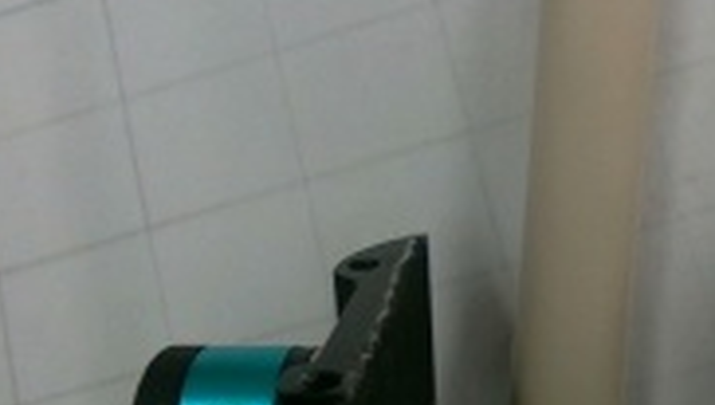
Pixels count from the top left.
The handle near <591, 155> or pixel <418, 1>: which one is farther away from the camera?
pixel <418, 1>

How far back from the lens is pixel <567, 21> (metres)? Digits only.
0.096

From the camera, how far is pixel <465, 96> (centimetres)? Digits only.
11.7

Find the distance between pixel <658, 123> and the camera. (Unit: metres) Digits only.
0.103

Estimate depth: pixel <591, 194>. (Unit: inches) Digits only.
3.7

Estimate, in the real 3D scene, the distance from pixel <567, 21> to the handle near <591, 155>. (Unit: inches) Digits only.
0.6

